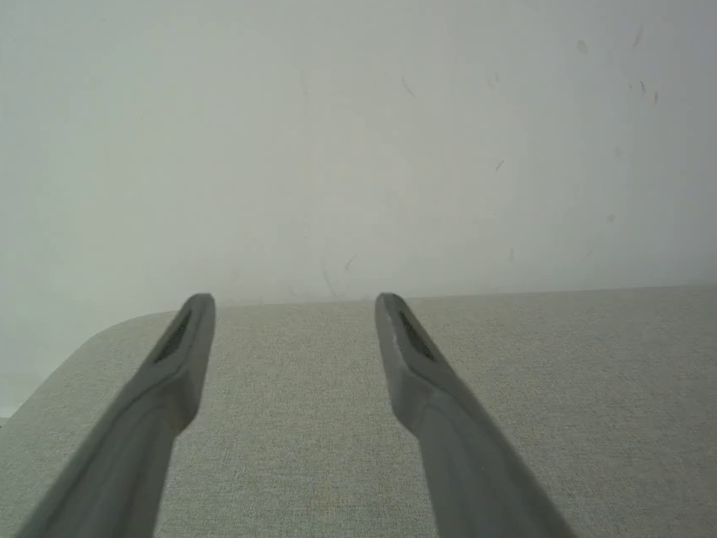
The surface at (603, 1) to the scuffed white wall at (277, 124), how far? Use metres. Approx. 0.389 m.
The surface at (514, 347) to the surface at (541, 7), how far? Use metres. Approx. 0.370 m.
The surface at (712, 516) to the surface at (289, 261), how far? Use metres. Approx. 0.489 m.
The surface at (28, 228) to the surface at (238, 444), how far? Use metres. Approx. 0.508 m.
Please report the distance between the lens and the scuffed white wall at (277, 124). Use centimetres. Approx. 50.1 cm.
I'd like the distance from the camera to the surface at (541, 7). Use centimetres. Approx. 45.4 cm.
